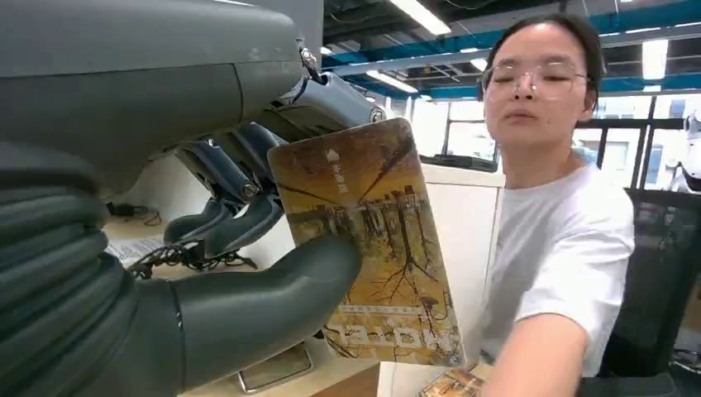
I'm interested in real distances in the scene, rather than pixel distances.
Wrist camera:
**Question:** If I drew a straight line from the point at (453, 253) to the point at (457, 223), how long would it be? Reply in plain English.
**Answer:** The point at (453, 253) and the point at (457, 223) are 33 mm apart.

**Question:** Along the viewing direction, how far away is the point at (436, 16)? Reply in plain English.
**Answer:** The point at (436, 16) has a depth from the camera of 3092 mm.

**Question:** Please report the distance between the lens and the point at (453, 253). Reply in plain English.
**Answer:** The distance from the camera to the point at (453, 253) is 382 mm.

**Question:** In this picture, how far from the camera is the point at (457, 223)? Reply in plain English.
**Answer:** The distance between the lens and the point at (457, 223) is 379 mm.

